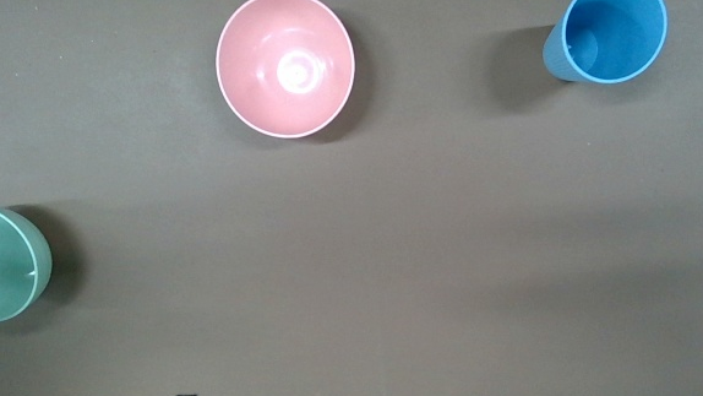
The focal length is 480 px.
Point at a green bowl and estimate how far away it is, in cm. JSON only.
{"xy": [5, 265], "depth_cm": 55.8}
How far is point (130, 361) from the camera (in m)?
0.59
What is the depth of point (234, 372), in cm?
58.2
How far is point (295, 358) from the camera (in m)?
0.57
